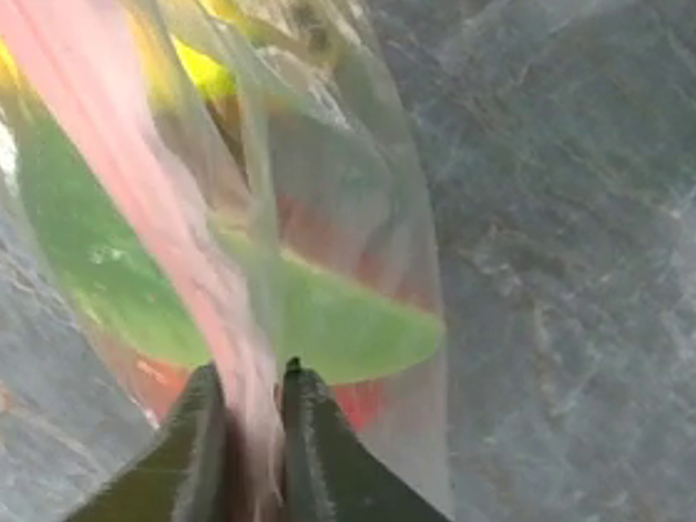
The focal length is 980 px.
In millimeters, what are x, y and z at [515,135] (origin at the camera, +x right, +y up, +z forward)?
(70, 53, 418)

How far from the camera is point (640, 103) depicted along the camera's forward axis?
1.395 feet

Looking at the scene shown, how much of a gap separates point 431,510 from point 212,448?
2.9 centimetres

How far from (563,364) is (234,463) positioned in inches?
12.40

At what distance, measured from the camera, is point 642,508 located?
0.419 m

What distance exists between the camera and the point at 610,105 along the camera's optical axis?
0.424 meters

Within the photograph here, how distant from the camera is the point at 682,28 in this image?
0.429 meters

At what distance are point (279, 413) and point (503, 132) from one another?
0.312 meters

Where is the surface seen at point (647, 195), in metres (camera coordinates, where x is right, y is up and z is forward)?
(0.127, 0.028, 0.424)

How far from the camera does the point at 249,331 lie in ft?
0.375

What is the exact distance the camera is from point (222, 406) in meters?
0.126

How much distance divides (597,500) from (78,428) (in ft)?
0.716

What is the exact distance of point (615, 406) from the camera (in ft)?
1.375

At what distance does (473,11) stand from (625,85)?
7.2cm

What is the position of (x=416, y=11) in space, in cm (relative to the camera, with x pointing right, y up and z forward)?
(2.8, 10.6, 41.4)

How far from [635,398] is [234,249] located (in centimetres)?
34.3

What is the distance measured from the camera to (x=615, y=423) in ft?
1.374

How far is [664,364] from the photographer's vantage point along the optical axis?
0.422m
